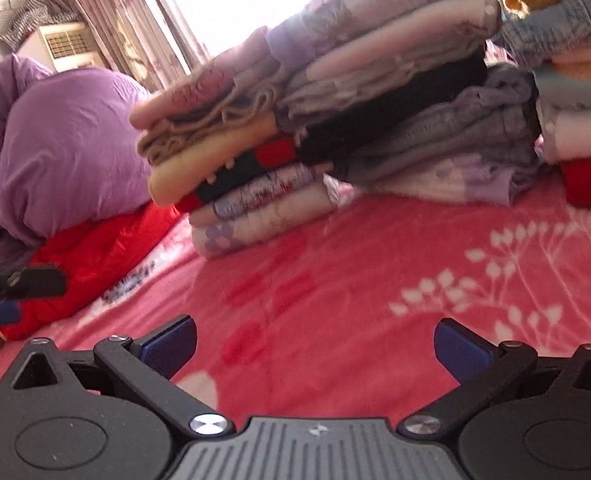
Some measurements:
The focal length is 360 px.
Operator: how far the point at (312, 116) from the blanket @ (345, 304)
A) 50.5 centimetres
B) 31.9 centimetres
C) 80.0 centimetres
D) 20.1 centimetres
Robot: D) 20.1 centimetres
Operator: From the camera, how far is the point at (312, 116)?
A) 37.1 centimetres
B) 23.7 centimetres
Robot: A) 37.1 centimetres
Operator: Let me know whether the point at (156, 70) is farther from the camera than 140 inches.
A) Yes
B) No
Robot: B) No
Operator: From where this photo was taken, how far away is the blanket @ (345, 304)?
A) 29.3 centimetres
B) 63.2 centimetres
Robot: A) 29.3 centimetres
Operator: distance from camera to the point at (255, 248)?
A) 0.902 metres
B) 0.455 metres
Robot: B) 0.455 metres
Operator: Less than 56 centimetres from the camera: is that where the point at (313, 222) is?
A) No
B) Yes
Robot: B) Yes
